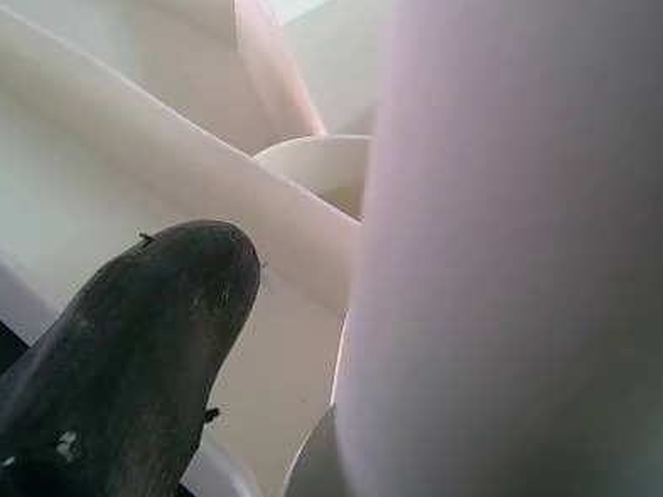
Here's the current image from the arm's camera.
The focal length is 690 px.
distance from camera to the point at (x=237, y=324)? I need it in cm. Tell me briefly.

The estimated depth of the point at (x=237, y=324) from the camera is 8.7 cm.

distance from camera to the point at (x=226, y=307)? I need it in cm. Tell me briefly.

The estimated depth of the point at (x=226, y=307) from the camera is 8.5 cm.

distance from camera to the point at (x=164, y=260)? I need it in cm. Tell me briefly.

The estimated depth of the point at (x=164, y=260) from the camera is 8.2 cm.

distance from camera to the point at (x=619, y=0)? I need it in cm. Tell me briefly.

The estimated depth of the point at (x=619, y=0) from the camera is 4.5 cm.

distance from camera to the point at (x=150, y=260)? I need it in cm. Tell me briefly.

The estimated depth of the point at (x=150, y=260) from the camera is 8.1 cm.

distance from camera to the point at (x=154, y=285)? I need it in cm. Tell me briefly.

The estimated depth of the point at (x=154, y=285) from the camera is 7.7 cm.

